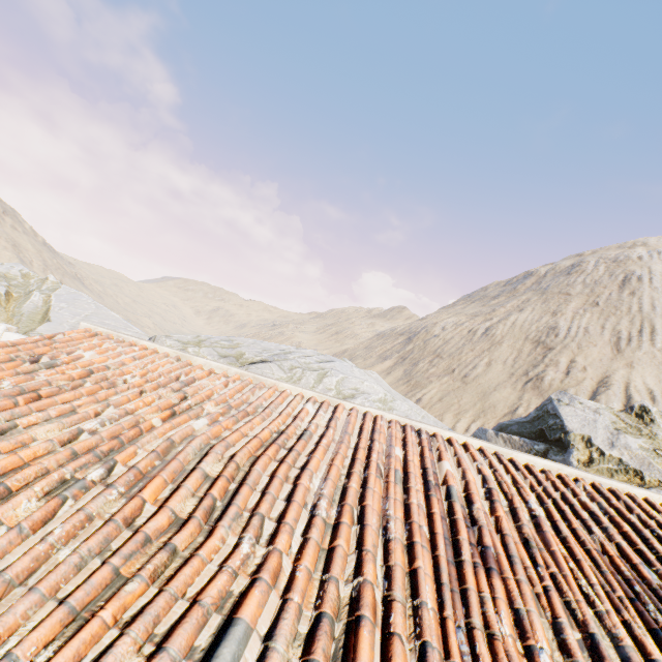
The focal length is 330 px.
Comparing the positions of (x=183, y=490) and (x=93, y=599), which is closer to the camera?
(x=93, y=599)

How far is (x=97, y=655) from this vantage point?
1.41 metres

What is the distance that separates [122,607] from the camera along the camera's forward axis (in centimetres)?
157

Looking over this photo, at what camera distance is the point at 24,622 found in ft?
4.76

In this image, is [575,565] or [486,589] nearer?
[486,589]

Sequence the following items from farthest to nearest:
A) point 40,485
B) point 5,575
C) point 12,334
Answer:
point 12,334 → point 40,485 → point 5,575

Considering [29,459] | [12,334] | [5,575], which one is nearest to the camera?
[5,575]

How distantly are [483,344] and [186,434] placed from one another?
4802cm

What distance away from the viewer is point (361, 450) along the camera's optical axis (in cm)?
340

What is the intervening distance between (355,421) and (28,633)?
3.08 metres

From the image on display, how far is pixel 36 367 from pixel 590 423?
1591 cm

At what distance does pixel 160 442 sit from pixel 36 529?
1.03 m

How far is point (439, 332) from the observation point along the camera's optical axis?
54.7 metres

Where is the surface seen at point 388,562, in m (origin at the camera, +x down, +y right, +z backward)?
(1.51, 0.38, -2.16)

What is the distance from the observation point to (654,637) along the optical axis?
2.09 metres

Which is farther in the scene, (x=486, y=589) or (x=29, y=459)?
(x=29, y=459)

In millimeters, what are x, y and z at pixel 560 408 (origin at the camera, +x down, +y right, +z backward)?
(3181, 9458, -13664)

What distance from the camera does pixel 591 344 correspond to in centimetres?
3794

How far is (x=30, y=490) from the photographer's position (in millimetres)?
2035

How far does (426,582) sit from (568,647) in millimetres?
798

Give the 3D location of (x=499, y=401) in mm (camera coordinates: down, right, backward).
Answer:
(7138, 16932, -33344)

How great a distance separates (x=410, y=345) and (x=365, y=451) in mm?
53564

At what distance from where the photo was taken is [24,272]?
25125mm
